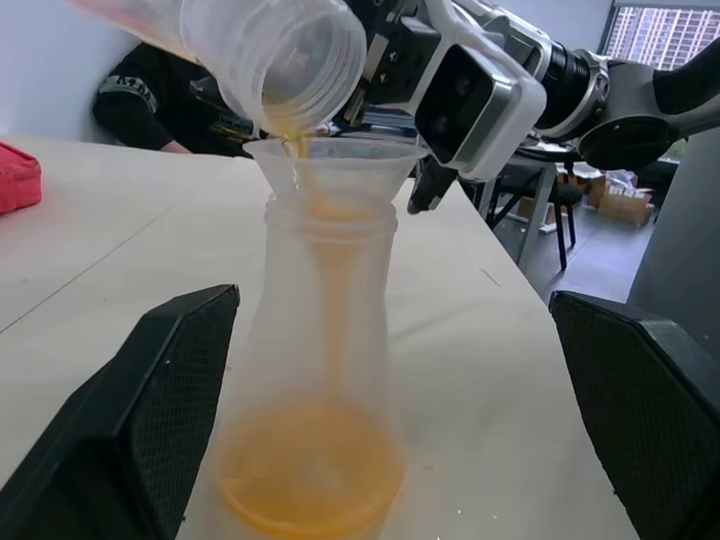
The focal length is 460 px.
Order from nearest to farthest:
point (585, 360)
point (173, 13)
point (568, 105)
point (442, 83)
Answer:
point (585, 360) → point (173, 13) → point (442, 83) → point (568, 105)

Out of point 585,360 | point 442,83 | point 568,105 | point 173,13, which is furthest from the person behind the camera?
point 568,105

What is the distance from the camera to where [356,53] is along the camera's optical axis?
5.99 inches

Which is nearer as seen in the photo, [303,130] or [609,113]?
[303,130]

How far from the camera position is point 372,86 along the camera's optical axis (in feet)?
0.656

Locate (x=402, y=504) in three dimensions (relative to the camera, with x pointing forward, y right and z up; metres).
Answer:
(0.189, 0.018, -0.099)

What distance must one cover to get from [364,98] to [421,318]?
0.183 metres

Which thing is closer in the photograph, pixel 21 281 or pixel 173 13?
pixel 173 13

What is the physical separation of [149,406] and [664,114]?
1.160ft

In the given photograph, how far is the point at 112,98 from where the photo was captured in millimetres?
934

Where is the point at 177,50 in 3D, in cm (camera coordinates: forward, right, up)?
(15.3, -6.1, 7.4)

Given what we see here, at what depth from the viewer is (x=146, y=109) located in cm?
100.2

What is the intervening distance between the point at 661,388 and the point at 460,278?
35.8cm

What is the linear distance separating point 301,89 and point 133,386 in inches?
4.59

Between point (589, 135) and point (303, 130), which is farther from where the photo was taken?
point (589, 135)

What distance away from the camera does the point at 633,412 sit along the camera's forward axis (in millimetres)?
71

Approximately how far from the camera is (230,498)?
17.5 cm

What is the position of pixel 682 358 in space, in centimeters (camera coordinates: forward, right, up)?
(6.5, 4.7, -1.3)

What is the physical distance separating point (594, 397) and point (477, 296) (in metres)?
0.311

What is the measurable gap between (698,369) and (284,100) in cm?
13.2

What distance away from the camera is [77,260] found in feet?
1.196

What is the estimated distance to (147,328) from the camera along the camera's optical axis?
0.239 feet

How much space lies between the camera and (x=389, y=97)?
205 millimetres
